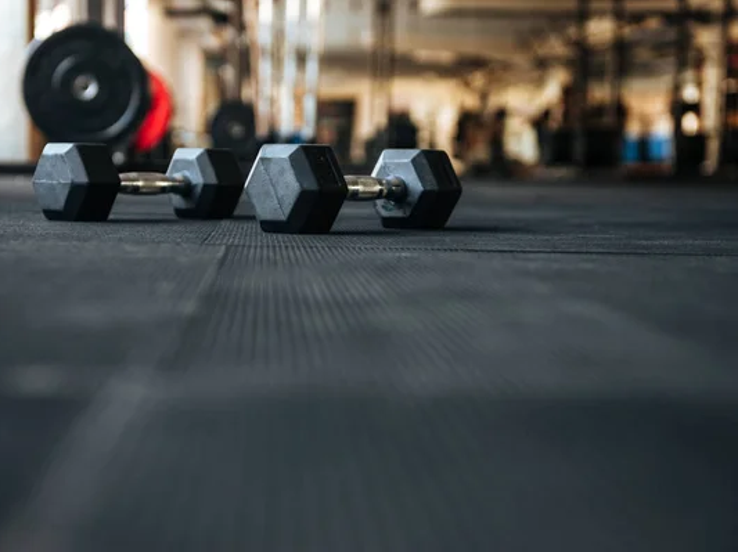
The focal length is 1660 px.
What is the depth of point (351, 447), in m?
1.343
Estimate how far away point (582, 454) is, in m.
1.342
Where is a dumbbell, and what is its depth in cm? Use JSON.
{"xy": [326, 188], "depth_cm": 229.6}
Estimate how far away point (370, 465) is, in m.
1.322
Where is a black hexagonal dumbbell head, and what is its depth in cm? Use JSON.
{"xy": [297, 188], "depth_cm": 230.1}
